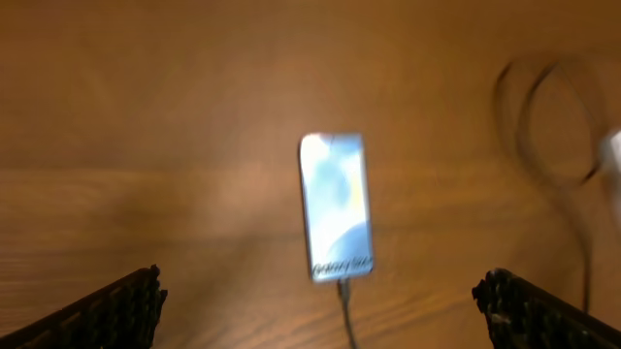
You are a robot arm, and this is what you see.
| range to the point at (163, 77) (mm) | 330 |
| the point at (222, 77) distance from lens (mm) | 348 |
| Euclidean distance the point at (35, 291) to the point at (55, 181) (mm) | 100 |
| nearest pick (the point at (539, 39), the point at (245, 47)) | point at (245, 47) |
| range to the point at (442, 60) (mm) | 437 |
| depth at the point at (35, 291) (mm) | 283 |
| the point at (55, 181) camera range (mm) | 295 |
